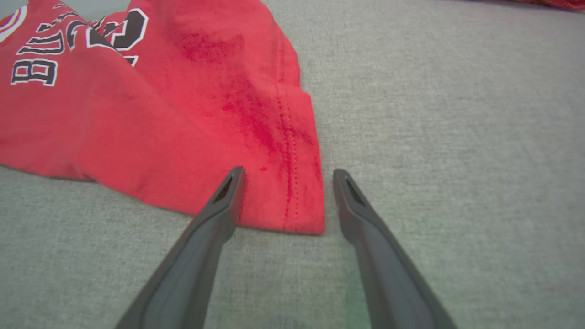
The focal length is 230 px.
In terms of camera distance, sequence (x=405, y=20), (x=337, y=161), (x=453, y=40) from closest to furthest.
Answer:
(x=337, y=161) → (x=453, y=40) → (x=405, y=20)

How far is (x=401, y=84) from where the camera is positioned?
13.5 cm

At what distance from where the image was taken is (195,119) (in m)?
0.13

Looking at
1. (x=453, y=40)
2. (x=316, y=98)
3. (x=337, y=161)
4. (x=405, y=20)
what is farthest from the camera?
(x=405, y=20)

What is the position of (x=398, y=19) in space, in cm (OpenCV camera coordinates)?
(9.0, -11.8, 18.1)

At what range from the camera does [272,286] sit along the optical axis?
0.275ft

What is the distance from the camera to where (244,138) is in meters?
0.12

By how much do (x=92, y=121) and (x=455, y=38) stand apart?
25.3 centimetres

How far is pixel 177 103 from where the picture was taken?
0.469 ft

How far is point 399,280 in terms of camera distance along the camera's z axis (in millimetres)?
58

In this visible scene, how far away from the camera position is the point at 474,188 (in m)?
0.10

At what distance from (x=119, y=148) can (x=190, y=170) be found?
1.85 inches

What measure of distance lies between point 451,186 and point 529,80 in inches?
3.95

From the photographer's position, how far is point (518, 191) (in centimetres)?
9.2

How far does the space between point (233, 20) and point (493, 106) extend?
0.17 meters

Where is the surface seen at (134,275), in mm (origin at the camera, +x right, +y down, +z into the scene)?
(-65, 48, 91)

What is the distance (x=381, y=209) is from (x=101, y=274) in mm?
124

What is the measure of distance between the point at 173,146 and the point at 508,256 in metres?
0.15

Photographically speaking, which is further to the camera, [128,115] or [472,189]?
[128,115]

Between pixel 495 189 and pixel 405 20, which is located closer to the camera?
pixel 495 189

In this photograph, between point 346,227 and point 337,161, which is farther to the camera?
point 337,161

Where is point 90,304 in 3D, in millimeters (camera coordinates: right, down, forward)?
(-83, 60, 88)

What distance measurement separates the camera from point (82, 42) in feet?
0.51
